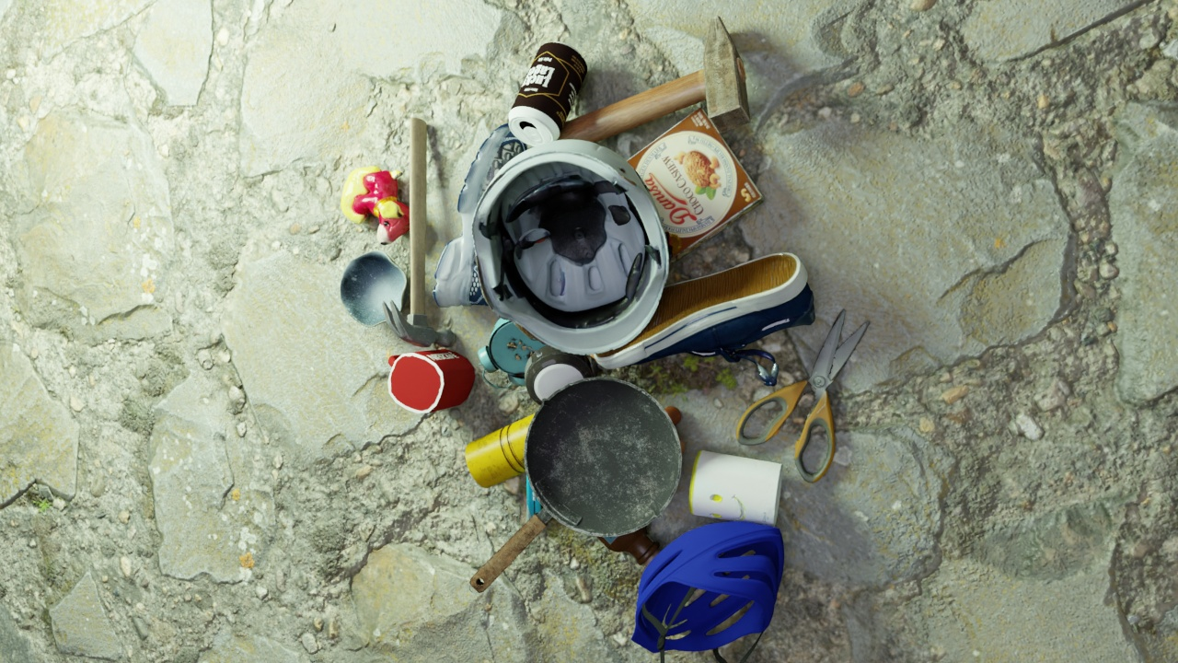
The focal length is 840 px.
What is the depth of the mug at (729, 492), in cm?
107.1
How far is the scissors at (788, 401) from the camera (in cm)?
106.6
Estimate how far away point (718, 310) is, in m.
1.022
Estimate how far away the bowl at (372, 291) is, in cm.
123.9
